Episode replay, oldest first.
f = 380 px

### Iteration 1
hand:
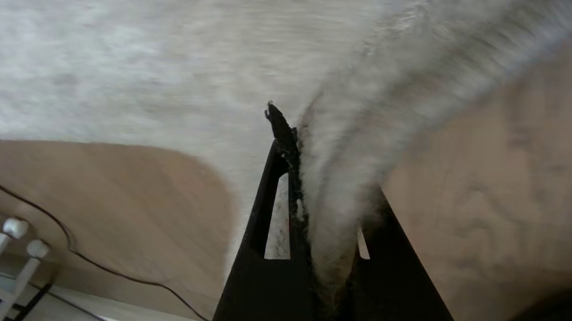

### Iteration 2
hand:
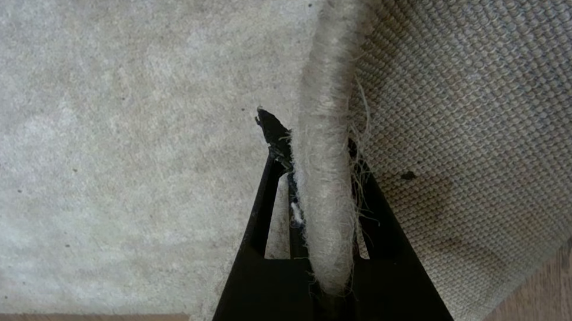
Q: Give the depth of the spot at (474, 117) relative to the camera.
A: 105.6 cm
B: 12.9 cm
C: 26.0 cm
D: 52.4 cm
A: B
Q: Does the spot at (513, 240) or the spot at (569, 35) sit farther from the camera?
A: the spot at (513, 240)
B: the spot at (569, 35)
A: A
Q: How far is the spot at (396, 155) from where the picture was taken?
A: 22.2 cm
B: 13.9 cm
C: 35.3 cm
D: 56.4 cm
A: B
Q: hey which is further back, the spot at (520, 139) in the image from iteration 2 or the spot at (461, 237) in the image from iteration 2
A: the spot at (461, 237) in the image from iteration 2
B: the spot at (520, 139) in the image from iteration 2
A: A
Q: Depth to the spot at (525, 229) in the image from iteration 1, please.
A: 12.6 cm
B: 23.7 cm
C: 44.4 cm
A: C
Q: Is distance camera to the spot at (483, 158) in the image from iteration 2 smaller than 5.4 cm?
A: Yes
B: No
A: B
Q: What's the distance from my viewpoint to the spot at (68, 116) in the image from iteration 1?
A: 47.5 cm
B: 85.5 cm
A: A
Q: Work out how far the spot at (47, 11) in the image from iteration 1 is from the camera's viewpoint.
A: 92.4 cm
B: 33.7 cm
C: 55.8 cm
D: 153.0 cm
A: B
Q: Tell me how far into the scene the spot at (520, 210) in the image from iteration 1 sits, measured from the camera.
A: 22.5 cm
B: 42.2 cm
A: B
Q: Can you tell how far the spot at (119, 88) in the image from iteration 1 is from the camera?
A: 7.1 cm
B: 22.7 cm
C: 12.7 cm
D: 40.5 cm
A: D
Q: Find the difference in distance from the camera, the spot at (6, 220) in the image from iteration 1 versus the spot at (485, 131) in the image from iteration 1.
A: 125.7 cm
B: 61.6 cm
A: B
